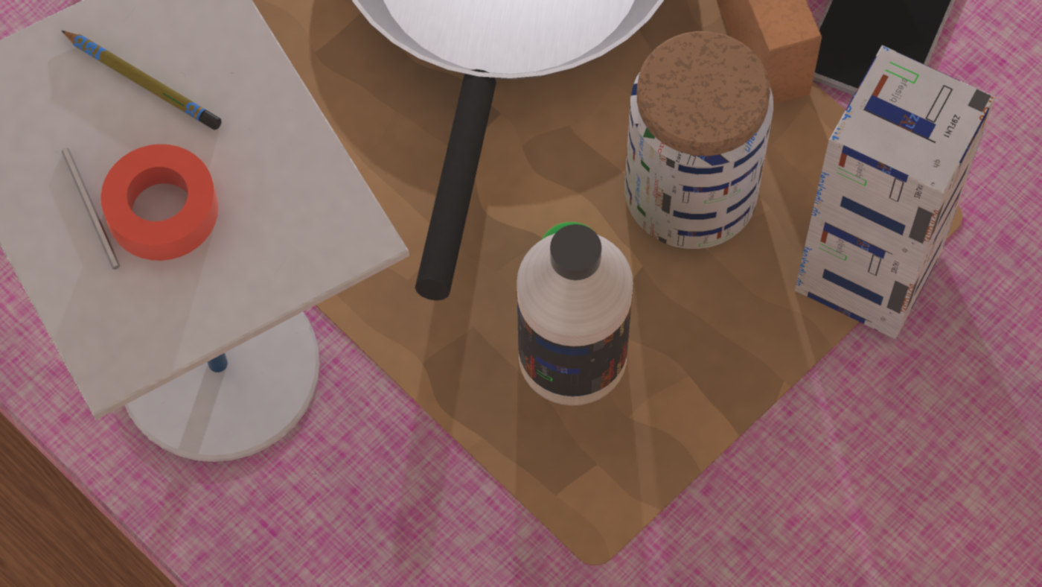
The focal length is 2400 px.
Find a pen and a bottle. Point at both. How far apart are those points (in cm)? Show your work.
Pen: at (144, 80), depth ≈ 129.5 cm
Bottle: at (574, 316), depth ≈ 141.3 cm
Gap across the image ≈ 26.7 cm
Depth gap = 141.3 − 129.5 = 11.8 cm
Distance = √(gap across the image² + depth gap²) = √(26.7² + 11.8²) = 29.2 cm
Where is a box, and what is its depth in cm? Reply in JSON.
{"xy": [890, 190], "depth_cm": 137.8}
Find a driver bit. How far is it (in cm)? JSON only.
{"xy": [90, 208], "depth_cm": 126.6}
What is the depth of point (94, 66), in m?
1.307
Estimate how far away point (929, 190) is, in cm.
135.6
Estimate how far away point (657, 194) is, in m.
1.506
